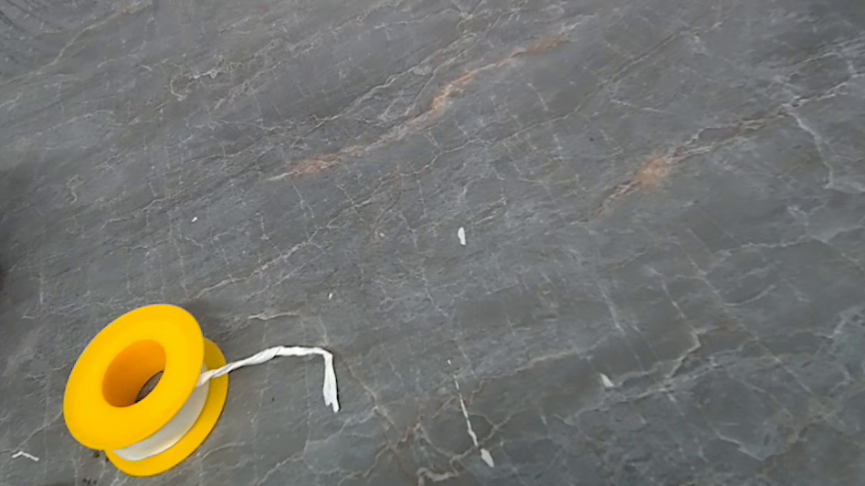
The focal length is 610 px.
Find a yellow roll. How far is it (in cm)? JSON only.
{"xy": [152, 428], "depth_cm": 22.3}
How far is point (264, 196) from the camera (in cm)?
31.8
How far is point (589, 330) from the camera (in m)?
0.227
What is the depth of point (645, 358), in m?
0.215
